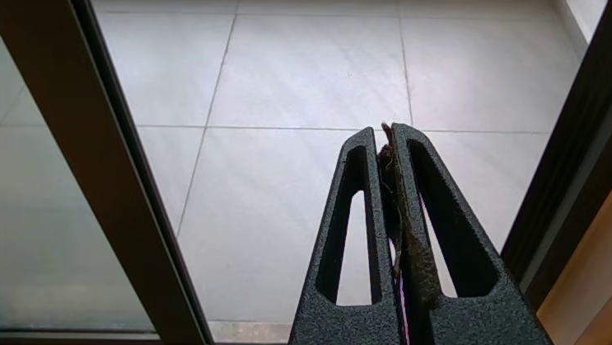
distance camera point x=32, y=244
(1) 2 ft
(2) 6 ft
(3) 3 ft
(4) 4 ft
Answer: 3
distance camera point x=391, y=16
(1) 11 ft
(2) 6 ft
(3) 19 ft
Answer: 2
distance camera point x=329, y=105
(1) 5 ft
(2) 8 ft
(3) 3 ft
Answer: 1
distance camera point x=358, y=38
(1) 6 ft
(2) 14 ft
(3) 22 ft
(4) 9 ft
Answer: 1
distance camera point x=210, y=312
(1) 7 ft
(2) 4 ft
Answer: 2
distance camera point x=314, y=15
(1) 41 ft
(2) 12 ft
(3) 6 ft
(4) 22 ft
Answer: 3
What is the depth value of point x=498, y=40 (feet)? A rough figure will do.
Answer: 6 ft
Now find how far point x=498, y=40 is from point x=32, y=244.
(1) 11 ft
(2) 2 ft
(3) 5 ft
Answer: 3
